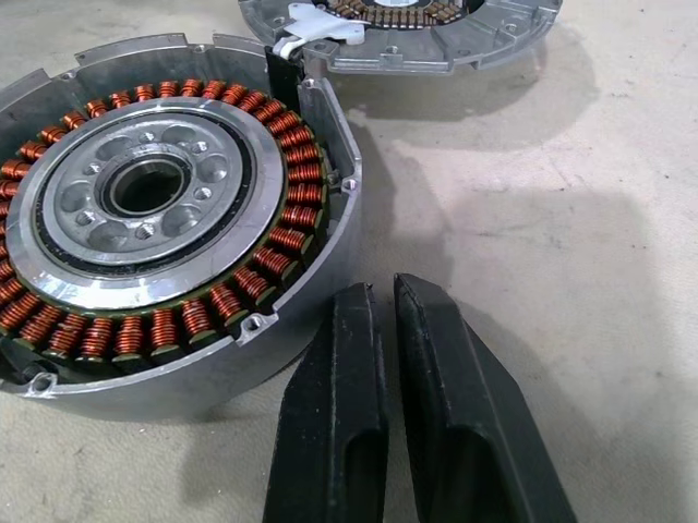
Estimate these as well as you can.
In this image, the depth of the motor housing seen at (153, 219) is roughly 83 millimetres.
The distance between the camera and the spot at pixel (69, 171) comes out to 90 millimetres.
Along the camera's viewing axis, the spot at pixel (542, 360) is 91 millimetres out.
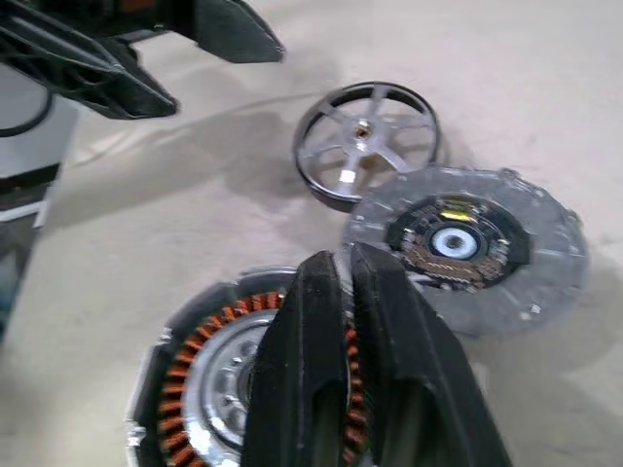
In this image, the depth of the housing seen at (209, 380) is roughly 134 millimetres.
The distance between the camera and the spot at pixel (522, 206) comes out to 154 millimetres.
Along the camera's viewing axis, the spot at pixel (208, 134) is 282 millimetres out.
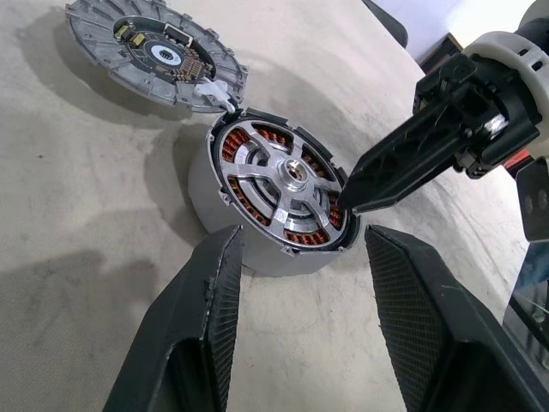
In this image, the depth of the motor housing seen at (209, 201) is roughly 142 millimetres.
The distance between the camera and the spoked rotor seen at (283, 187) comes out to 160 millimetres.
Along the camera's viewing axis, the spot at pixel (92, 216) is 125 millimetres out.
